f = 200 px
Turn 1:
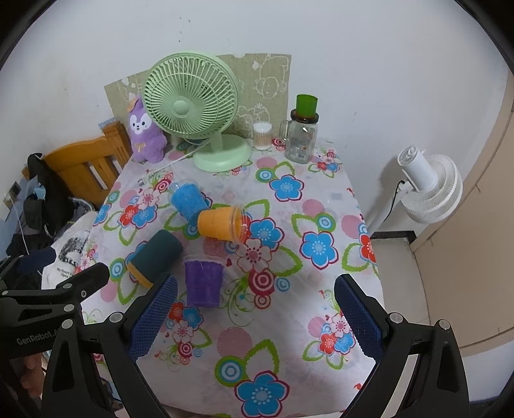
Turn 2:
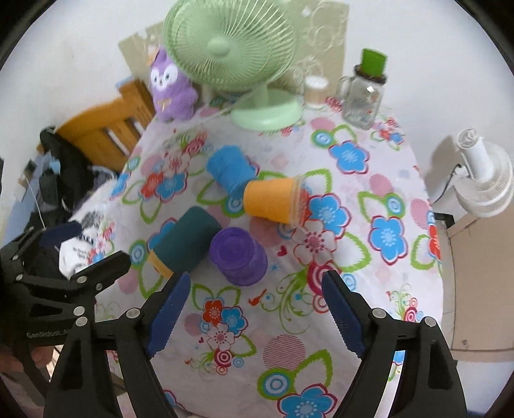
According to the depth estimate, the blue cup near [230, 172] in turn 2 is 11.9 in from the camera.
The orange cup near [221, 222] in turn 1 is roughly 2.5 in across.
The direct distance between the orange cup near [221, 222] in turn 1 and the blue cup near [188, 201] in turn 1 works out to 3.8 in.
